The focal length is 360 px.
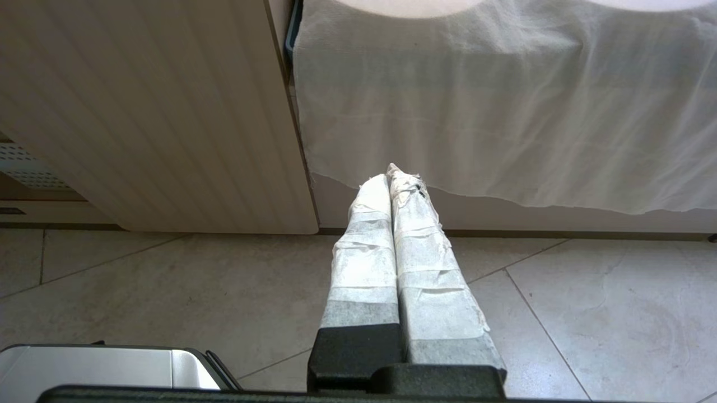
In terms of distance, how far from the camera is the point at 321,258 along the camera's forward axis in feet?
2.437

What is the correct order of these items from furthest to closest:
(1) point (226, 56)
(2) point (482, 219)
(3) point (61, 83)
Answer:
(2) point (482, 219) → (3) point (61, 83) → (1) point (226, 56)

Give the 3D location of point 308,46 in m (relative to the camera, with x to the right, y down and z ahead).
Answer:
(-0.054, -0.175, 0.389)

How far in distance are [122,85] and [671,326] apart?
0.958 meters

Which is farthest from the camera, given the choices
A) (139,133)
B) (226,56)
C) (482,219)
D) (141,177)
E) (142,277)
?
(142,277)

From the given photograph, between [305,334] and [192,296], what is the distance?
0.790ft

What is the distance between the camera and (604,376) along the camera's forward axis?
0.613 meters

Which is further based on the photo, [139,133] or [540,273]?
[540,273]

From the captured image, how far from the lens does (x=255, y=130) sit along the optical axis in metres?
0.472

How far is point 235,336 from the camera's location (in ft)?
2.193

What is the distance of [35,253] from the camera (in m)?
0.770

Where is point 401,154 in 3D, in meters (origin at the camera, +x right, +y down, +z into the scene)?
(0.060, -0.073, 0.507)

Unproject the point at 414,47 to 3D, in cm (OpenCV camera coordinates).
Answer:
(6.0, -16.9, 38.0)

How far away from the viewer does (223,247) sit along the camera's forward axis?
0.764 metres

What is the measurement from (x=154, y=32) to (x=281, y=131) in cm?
17.4

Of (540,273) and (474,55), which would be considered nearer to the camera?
(474,55)

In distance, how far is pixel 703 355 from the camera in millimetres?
628

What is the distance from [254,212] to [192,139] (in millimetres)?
203

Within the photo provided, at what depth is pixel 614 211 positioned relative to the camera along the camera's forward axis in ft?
2.088

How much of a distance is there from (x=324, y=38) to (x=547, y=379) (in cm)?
64.5

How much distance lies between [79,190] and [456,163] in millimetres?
625

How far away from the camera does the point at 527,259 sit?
72.4 centimetres

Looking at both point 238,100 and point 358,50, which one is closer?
point 358,50
